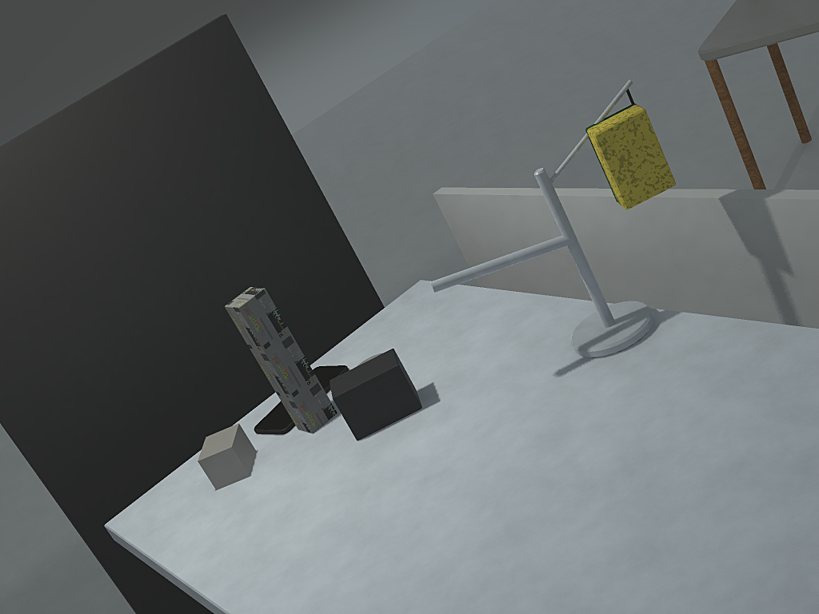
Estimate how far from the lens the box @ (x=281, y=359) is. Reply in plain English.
Approximately 1.58 m.
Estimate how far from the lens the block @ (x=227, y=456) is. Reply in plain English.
Approximately 1.58 m.
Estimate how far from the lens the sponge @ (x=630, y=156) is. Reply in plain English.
Approximately 1.37 m.
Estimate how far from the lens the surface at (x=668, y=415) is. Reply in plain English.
Approximately 1.27 m.
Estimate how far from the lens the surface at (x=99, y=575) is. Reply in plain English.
Approximately 3.04 m.
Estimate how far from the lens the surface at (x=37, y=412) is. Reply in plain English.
Approximately 1.81 m.
